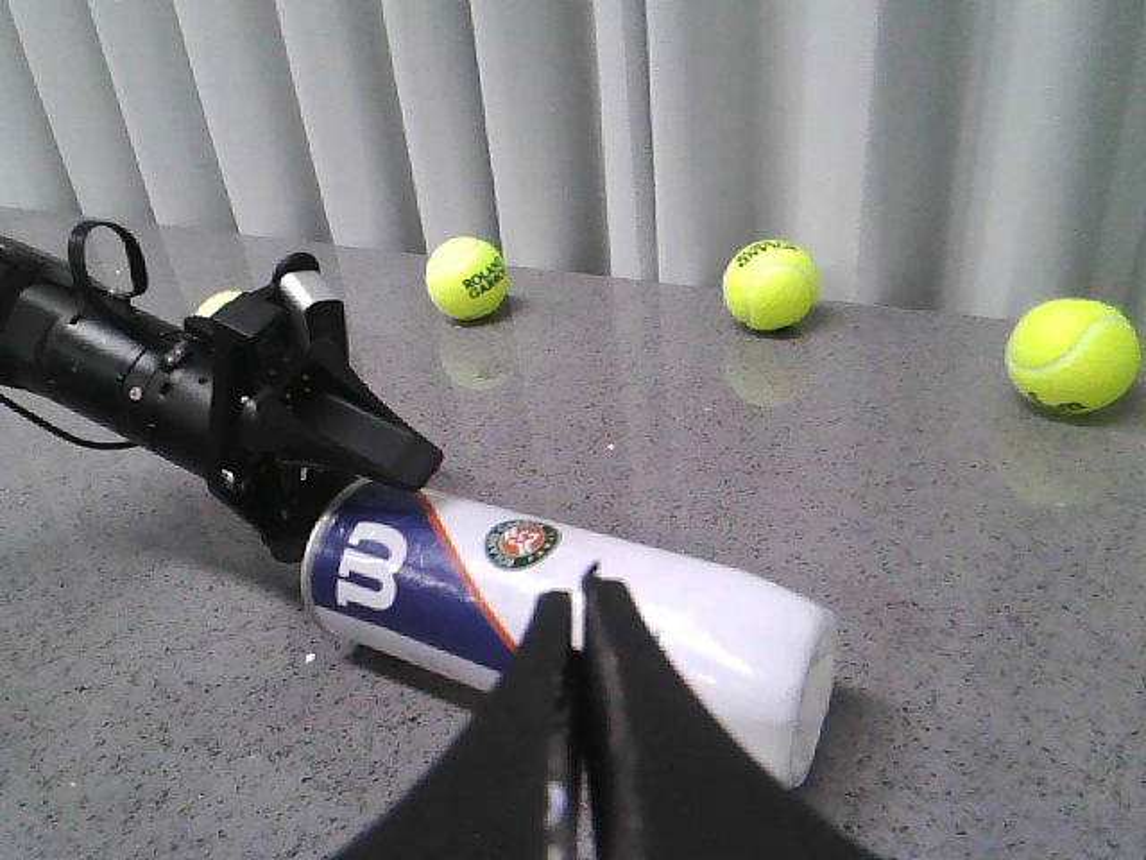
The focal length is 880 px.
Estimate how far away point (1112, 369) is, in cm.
49.9
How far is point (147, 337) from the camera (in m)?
0.399
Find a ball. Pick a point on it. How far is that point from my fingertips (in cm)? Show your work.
Where the fingertips would meet: pixel (590, 651), depth: about 11.7 cm
Ball: pixel (1071, 348), depth: about 50.0 cm
Ahead = object depth - fingertip depth = 50.0 - 11.7 = 38.3 cm
Right of the fingertips: about 28.1 cm
Down from the fingertips: about -6.6 cm
Distance = sqrt(ahead^2 + right^2 + down^2) = sqrt(38.3^2 + 28.1^2 + (-6.6)^2) = 48.0 cm
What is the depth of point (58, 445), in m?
0.615
